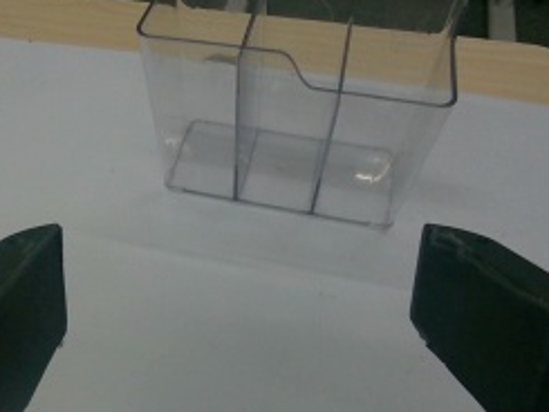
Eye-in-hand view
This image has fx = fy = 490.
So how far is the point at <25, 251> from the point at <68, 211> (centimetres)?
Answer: 19.4 centimetres
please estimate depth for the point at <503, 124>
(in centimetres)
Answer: About 32.2 centimetres.
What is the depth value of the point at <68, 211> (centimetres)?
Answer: Its depth is about 25.6 centimetres.
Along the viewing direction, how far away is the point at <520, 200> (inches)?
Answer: Its depth is about 11.3 inches.
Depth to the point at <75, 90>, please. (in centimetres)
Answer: Close to 31.4 centimetres.
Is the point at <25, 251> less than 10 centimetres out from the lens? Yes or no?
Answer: Yes.
